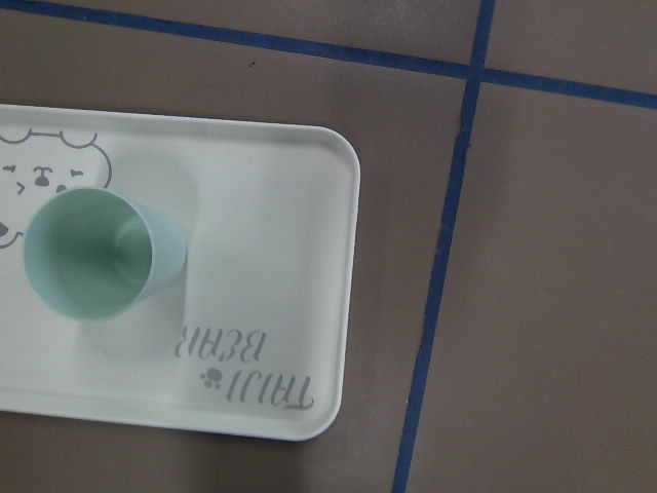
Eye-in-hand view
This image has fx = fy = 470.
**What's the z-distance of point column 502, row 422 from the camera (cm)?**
34.3 cm.

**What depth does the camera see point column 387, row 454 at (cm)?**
34.6 cm.

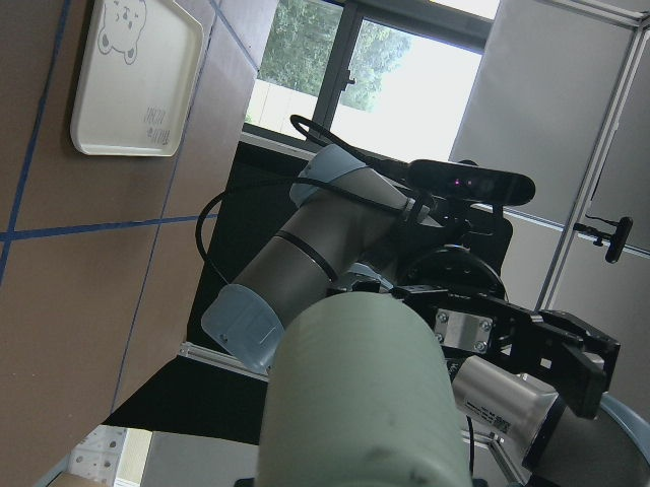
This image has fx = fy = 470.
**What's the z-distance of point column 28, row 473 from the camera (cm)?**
67.2 cm.

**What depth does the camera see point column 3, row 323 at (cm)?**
51.9 cm.

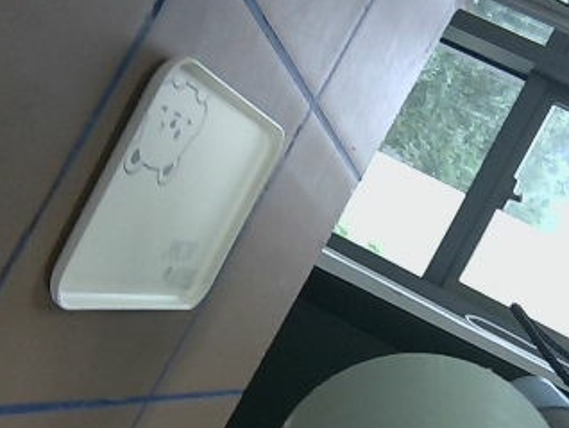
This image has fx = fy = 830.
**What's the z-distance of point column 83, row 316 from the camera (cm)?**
72.7 cm.

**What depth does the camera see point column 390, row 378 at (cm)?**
15.7 cm.

